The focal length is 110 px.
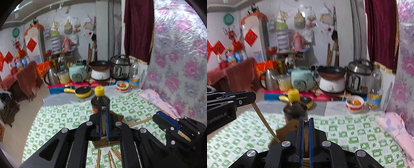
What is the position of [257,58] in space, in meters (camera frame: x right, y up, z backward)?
(-1.203, 0.603, -2.336)

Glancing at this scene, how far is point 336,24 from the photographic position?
2.02 metres

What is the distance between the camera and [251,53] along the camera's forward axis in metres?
2.32

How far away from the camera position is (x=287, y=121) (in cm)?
31.5

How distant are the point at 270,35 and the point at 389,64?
2.58 meters

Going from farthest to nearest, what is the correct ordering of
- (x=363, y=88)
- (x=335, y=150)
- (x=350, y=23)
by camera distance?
(x=350, y=23) > (x=363, y=88) > (x=335, y=150)

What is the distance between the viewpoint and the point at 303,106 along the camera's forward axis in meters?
0.33

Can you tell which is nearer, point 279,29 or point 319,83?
point 319,83

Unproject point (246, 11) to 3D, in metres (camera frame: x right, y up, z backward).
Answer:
(-1.686, 2.031, -2.199)

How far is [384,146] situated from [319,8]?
2.49 m

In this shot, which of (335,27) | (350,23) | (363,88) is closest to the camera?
(363,88)

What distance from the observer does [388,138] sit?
0.38 meters

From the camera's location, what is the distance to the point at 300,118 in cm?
30.7

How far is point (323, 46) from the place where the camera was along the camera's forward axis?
7.655 feet

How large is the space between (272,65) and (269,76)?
0.99 m

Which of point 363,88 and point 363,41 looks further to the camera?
point 363,41

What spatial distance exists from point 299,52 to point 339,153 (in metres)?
2.21

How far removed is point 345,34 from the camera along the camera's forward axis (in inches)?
76.92

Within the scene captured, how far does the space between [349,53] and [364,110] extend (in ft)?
5.64

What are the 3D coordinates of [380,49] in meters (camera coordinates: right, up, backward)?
(0.572, 0.290, -0.760)

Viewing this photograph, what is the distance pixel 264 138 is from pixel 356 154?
1.735ft

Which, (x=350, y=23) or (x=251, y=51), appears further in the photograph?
(x=251, y=51)

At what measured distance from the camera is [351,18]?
5.887 ft
